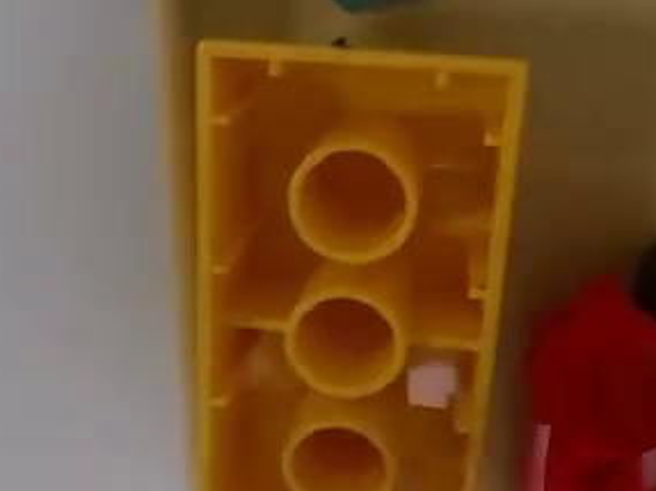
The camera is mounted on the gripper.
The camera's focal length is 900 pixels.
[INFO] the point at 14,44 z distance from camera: 11.9 cm
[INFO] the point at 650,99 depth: 10.9 cm
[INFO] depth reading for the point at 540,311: 12.0 cm
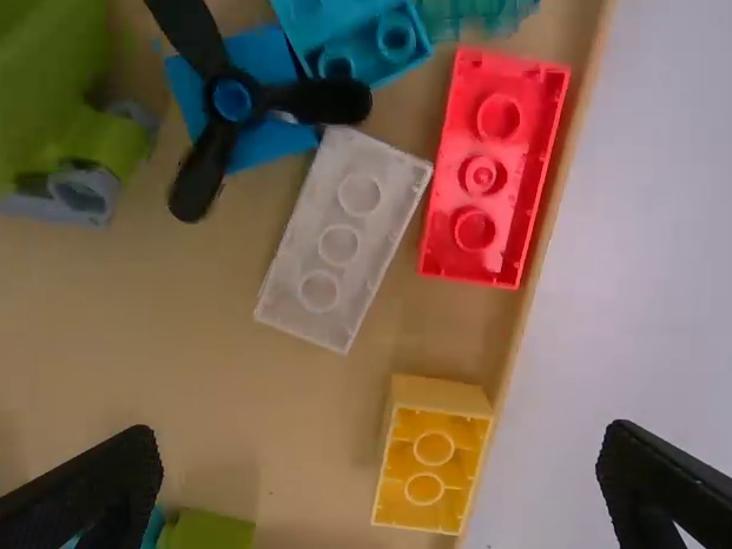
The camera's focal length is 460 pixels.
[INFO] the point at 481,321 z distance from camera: 15.7 cm
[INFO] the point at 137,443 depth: 8.7 cm
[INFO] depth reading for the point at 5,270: 15.8 cm
